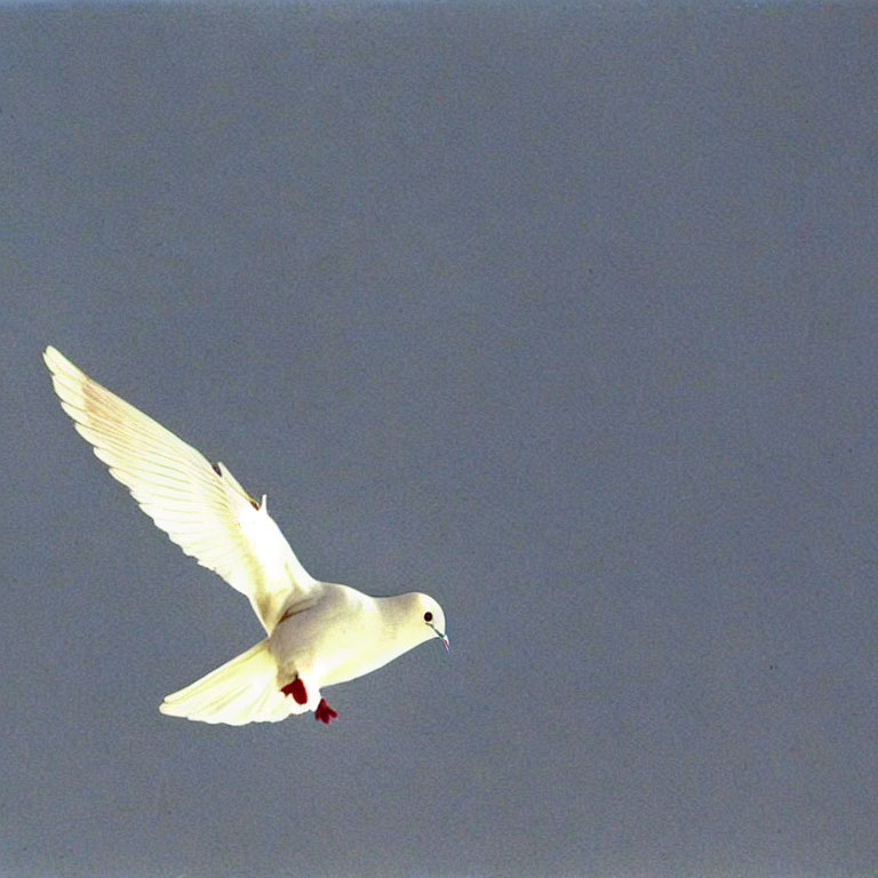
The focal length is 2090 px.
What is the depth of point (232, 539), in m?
1.421
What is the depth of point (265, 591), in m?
1.442
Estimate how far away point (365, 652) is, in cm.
141.1
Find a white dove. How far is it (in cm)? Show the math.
Position in the image: (249, 566)
Opposite edges: (44, 353), (345, 679)
Size in the image = sqrt((345 - 44)^2 + (679 - 353)^2) = 444 px
True size: about 30.0 cm
Distance = focal length * true size / size in the image = 2090 * 30.0 / 444 = 141.2 cm
